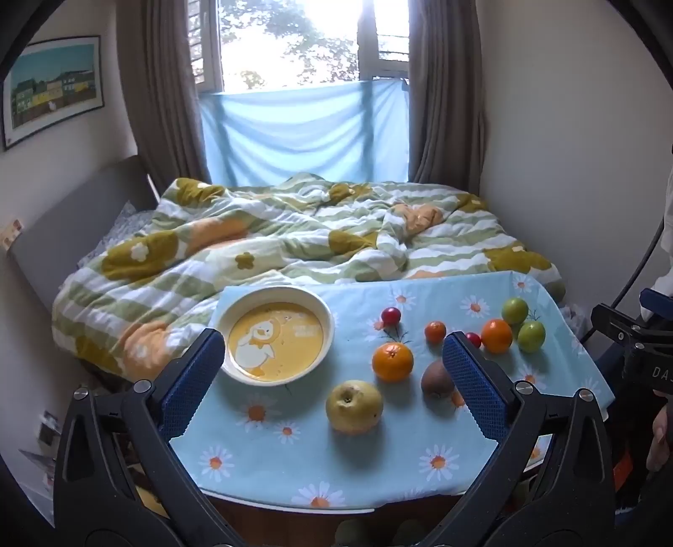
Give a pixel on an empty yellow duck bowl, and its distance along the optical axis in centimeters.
(x=276, y=340), 40.3 cm
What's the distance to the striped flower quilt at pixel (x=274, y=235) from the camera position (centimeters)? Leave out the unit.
98.6
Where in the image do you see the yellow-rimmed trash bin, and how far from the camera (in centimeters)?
not in frame
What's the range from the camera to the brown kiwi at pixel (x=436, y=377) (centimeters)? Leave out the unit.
30.1
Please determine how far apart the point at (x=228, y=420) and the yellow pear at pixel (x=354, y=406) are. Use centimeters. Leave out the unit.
18.5
